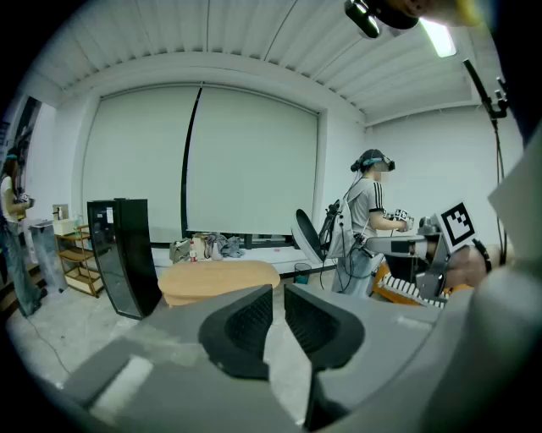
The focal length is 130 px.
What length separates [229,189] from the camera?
145.7 cm

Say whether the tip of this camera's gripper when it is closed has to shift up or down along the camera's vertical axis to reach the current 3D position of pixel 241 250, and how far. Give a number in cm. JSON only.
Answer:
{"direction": "down", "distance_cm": 36.2}

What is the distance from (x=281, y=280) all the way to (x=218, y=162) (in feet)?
5.658

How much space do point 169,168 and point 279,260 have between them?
5.758ft

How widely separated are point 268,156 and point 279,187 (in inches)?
16.73

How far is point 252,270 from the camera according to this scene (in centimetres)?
110.4

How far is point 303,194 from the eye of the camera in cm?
177.3

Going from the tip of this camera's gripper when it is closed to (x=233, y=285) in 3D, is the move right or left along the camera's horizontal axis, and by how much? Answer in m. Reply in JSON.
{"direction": "left", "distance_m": 0.302}

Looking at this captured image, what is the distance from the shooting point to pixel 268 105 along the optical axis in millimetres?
1371

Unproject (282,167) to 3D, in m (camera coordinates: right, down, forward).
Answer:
(0.127, -0.668, 1.603)

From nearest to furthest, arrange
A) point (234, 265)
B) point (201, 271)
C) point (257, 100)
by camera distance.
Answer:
1. point (201, 271)
2. point (234, 265)
3. point (257, 100)

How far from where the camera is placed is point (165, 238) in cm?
127.7

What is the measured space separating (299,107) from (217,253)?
2210 millimetres

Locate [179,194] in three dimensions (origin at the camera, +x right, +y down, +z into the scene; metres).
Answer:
(-1.066, -0.271, 1.261)

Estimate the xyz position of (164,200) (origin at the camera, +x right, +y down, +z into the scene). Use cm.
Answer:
(-124.8, -20.4, 120.4)

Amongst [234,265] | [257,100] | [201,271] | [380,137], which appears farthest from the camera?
[380,137]

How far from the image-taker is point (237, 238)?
1.630 meters

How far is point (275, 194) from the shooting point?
1.650 m

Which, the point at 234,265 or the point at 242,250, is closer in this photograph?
the point at 234,265

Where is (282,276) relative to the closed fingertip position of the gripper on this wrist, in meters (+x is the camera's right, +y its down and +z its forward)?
(0.127, 0.782, 1.575)

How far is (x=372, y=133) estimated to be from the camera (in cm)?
168.6

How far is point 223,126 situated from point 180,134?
50.9cm

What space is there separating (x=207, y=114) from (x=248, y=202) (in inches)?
48.19

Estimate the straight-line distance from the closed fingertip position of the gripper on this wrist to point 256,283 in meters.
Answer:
0.941

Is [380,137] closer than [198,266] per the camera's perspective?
No

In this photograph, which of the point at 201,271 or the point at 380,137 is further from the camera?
the point at 380,137

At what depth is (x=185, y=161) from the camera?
1.232 metres
